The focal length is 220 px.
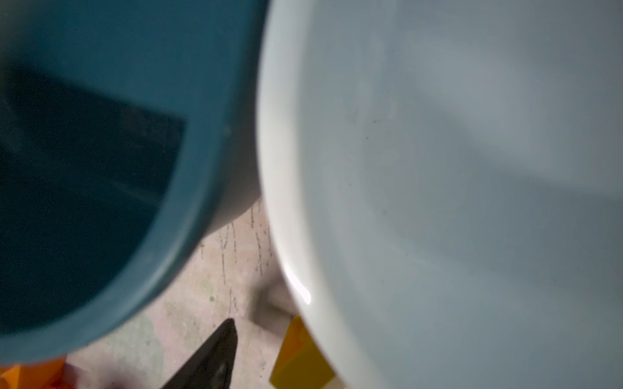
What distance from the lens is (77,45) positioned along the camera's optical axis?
9.7 cm

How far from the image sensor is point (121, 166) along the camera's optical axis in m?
0.101

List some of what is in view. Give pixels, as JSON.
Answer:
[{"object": "stray yellow brick", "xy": [296, 360]}]

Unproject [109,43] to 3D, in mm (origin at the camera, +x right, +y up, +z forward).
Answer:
(-91, 65, 96)

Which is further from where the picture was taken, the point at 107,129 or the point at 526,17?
the point at 107,129

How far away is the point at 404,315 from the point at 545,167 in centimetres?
7.6

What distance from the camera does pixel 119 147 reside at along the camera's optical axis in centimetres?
10.0

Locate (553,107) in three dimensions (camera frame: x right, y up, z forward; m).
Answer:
(0.085, 0.032, 0.078)

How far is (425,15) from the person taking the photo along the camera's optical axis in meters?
0.079

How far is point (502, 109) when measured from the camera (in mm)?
80

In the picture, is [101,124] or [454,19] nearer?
[454,19]

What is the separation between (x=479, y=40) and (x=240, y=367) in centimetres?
16.5

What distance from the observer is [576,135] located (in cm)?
7.8

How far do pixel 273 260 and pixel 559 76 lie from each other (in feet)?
0.416

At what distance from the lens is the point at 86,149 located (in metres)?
0.102

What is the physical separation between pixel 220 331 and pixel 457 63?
0.129 metres

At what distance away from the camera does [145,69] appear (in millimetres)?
96

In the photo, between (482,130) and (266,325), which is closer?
(482,130)
